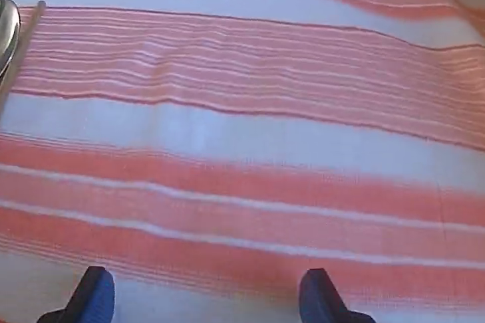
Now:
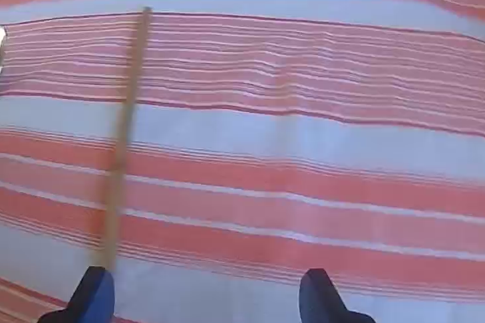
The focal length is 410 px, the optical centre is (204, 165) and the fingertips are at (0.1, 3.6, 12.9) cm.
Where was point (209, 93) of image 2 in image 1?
[83, 83]
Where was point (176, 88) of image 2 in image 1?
[53, 78]
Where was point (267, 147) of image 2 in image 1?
[132, 136]
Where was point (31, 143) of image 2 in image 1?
out of view
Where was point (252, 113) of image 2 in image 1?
[123, 102]
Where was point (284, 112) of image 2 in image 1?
[156, 101]
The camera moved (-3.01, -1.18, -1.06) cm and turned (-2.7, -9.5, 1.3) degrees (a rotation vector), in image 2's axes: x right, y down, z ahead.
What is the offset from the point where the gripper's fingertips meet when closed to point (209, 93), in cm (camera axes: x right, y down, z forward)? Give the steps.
Same point in image 1: (83, 83)
Lens distortion: too large to triangulate
Estimated depth ≈ 20.7 cm
Right of the camera = (x − centre x) × depth ÷ focal length = (209 − 204) × 20.7 ÷ 410 = 0.3 cm
Down from the camera = (y − centre y) × depth ÷ focal length = (93 − 165) × 20.7 ÷ 410 = -3.6 cm
Offset = (right, down, depth) − fingertips = (0.3, -3.6, 20.7) − (0.1, 3.6, 12.9) = (0.2, -7.2, 7.8) cm
Between the fingers? no
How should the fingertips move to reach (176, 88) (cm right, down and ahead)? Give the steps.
Same point in image 1: (53, 78)
Lens distortion: too large to triangulate
Estimated depth ≈ 21.4 cm
Right of the camera = (x − centre x) × depth ÷ focal length = (176 − 204) × 21.4 ÷ 410 = -1.5 cm
Down from the camera = (y − centre y) × depth ÷ focal length = (88 − 165) × 21.4 ÷ 410 = -4.0 cm
Offset = (right, down, depth) − fingertips = (-1.5, -4.0, 21.4) − (0.1, 3.6, 12.9) = (-1.6, -7.6, 8.5) cm
Between the fingers? no
